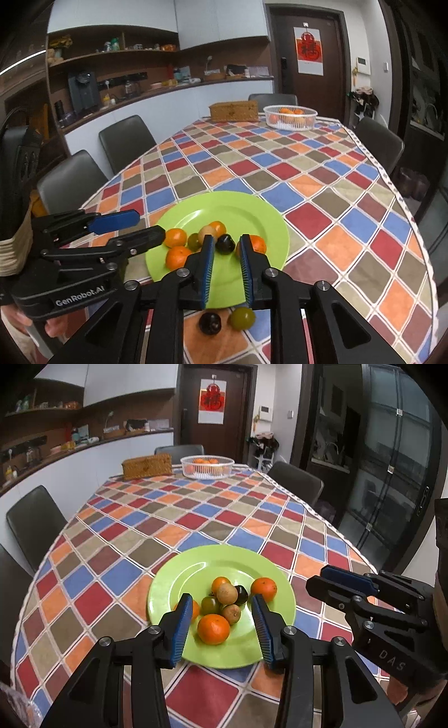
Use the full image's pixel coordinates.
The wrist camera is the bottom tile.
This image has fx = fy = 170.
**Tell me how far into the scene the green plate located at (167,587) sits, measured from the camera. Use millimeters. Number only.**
250

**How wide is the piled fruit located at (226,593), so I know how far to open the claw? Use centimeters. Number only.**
2.8

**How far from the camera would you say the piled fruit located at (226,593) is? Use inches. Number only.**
8.5

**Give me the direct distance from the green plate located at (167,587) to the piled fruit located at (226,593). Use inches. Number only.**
3.7

